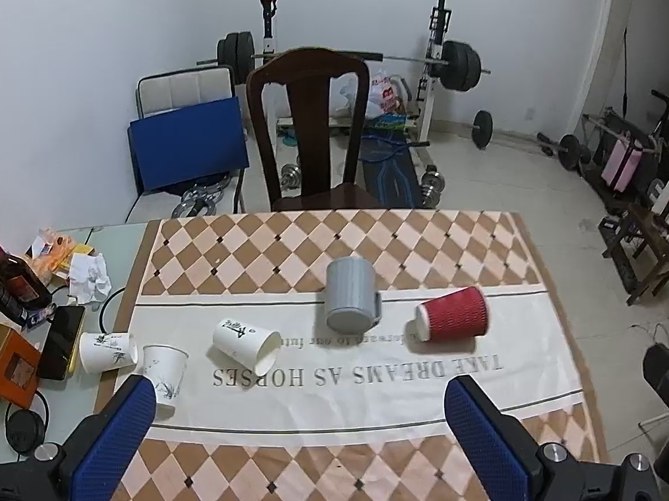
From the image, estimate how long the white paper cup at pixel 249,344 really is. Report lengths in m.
0.106
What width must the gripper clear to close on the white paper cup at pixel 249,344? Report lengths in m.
0.058
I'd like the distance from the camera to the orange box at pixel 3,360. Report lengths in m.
0.419
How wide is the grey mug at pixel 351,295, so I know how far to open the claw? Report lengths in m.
0.090
